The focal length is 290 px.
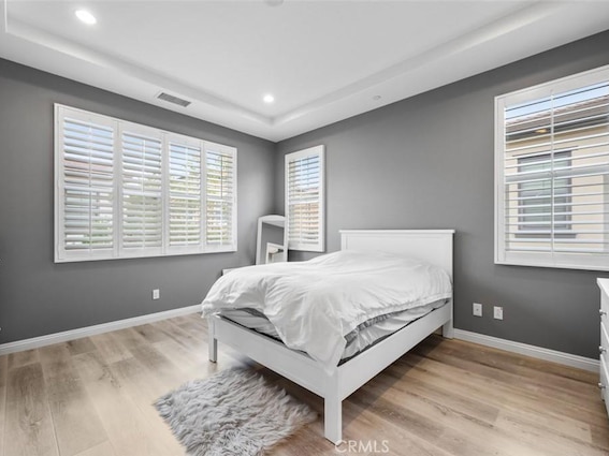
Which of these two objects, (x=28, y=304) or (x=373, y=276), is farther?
(x=28, y=304)

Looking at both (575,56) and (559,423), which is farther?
(575,56)

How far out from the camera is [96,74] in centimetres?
280

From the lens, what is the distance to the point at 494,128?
2693mm

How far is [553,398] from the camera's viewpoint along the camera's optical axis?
1.86 m

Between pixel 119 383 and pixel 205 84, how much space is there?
116 inches

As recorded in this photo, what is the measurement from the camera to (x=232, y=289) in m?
2.14

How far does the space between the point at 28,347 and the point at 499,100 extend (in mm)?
4860

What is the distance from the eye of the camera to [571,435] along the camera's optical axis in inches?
60.3

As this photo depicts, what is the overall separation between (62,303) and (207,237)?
1.65 m

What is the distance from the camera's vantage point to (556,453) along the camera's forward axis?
1.41 m

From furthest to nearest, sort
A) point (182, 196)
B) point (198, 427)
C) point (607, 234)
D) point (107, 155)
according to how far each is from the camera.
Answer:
1. point (182, 196)
2. point (107, 155)
3. point (607, 234)
4. point (198, 427)

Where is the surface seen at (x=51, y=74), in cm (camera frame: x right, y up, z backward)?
(-241, 146, -280)

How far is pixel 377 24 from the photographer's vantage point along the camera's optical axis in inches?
90.2

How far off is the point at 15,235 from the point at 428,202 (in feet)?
13.0

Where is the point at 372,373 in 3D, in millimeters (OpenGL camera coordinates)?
(419, -902, -1792)

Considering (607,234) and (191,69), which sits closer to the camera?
(607,234)

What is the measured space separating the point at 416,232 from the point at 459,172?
74 cm

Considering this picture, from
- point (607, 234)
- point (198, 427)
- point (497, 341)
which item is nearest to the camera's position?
point (198, 427)

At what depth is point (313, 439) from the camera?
60.3 inches

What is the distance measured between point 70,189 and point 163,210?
91cm

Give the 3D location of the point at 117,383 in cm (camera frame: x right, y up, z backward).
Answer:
(-134, -111, -210)

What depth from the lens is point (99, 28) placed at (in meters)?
2.33
